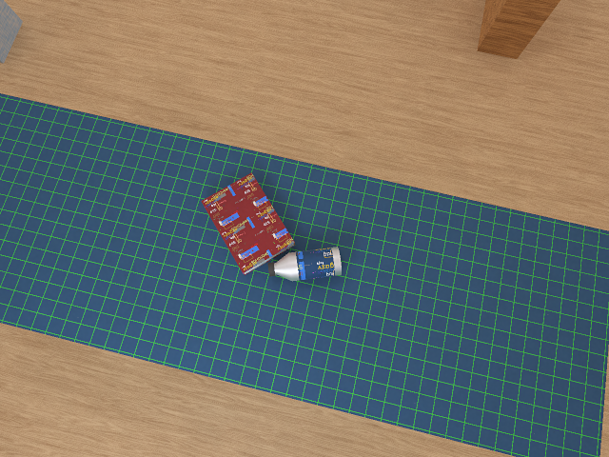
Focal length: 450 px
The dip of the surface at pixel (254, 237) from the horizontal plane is 0 deg.
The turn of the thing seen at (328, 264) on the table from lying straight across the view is 7 deg.
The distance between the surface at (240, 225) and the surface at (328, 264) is 21.9 cm.
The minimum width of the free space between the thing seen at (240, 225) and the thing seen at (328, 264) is 0.9 cm.
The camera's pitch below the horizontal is 76 deg.
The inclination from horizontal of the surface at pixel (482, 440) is 0 deg.
